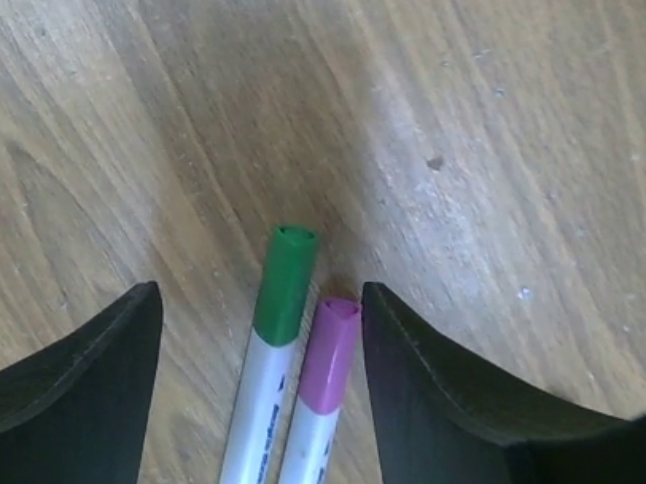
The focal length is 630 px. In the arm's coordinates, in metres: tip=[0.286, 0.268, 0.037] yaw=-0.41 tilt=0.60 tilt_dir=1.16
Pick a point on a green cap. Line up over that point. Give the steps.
Green cap: at (291, 252)
Spot straight below the gripper: (261, 271)
Error right in the image ≈ 0.008 m
Error up in the image ≈ 0.006 m
Image right, in the arm's axes = (cos(yaw), sin(yaw)) = (cos(-0.41), sin(-0.41)) = (0.917, -0.399)
Image up, in the arm's axes = (-sin(yaw), cos(yaw)) = (0.399, 0.917)
Move = error right × image right + error up × image up = 0.008 × (0.917, -0.399) + 0.006 × (0.399, 0.917) = (0.010, 0.002) m
New position = tip + move = (0.286, 0.268) + (0.010, 0.002) = (0.296, 0.270) m
Distance to move = √(0.010² + 0.002²) = 0.010 m
Lined up to begin with (within 0.02 m)? 0.010 < 0.02, so yes
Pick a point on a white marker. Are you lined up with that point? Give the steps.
White marker: at (338, 316)
Spot straight below the gripper: (261, 271)
Error right in the image ≈ 0.020 m
Error up in the image ≈ -0.012 m
Image right, in the arm's axes = (cos(yaw), sin(yaw)) = (cos(-0.41), sin(-0.41)) = (0.917, -0.399)
Image up, in the arm's axes = (-sin(yaw), cos(yaw)) = (0.399, 0.917)
Move = error right × image right + error up × image up = 0.020 × (0.917, -0.399) + (-0.012) × (0.399, 0.917) = (0.014, -0.019) m
New position = tip + move = (0.286, 0.268) + (0.014, -0.019) = (0.300, 0.249) m
Distance to move = √(0.014² + (-0.019)²) = 0.024 m
Lined up (within 0.02 m)? 0.024 ≥ 0.02, so no
